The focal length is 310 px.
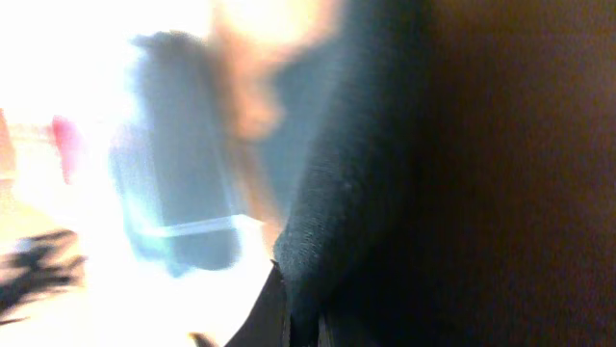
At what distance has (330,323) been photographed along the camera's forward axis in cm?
6.3

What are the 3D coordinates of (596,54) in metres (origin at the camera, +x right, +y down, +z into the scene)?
(0.073, -0.030, 0.078)

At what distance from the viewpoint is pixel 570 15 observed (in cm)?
8.0

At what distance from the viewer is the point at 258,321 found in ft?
0.198

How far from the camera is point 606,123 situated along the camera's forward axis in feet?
0.259

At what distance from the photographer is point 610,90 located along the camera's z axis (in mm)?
77

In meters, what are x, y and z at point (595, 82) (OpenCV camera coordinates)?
(0.074, -0.023, 0.079)

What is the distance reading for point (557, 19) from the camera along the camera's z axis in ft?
0.270

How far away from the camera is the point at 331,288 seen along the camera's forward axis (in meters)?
0.075

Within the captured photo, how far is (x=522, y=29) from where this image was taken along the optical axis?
8.9cm

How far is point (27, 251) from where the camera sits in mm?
628

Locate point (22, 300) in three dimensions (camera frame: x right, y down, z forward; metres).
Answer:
(-0.577, 0.261, 0.633)
